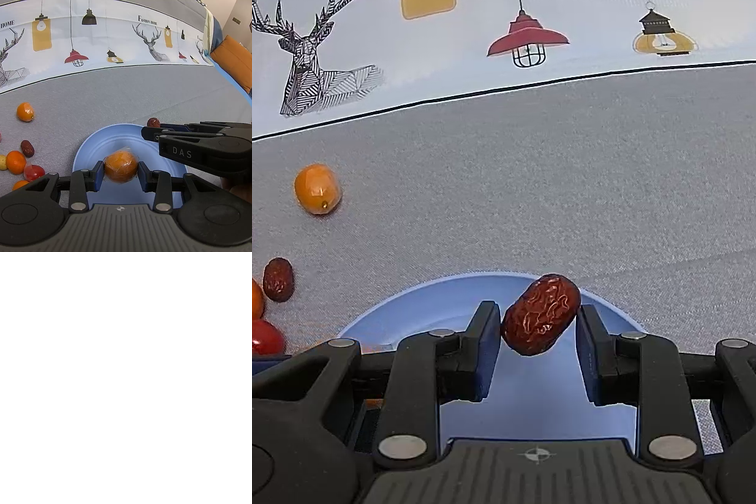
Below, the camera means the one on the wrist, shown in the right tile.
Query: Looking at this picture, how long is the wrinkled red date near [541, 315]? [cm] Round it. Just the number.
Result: 3
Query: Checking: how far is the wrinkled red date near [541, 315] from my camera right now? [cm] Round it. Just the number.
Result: 14
